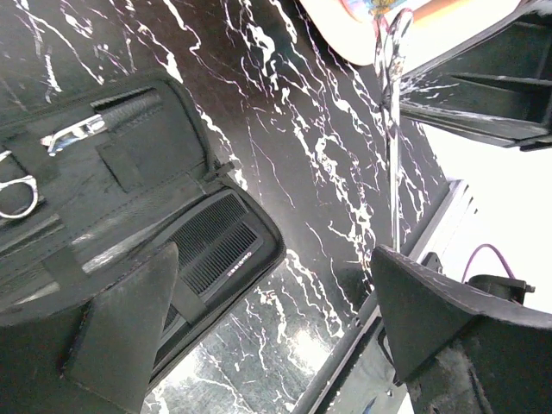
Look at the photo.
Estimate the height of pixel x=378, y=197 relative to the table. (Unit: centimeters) 0.0 centimetres
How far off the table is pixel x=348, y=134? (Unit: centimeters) 0.0 centimetres
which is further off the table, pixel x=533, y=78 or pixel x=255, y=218 Pixel x=533, y=78
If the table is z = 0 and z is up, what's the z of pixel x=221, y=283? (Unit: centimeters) 3.4 centimetres
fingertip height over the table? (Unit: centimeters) 17.4 centimetres
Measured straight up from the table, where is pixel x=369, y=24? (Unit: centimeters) 3.5 centimetres
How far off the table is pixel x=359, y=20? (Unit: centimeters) 3.5 centimetres
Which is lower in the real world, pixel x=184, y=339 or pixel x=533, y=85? Pixel x=184, y=339
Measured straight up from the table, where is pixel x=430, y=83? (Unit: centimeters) 21.0 centimetres
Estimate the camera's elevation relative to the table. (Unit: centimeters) 29.4 centimetres
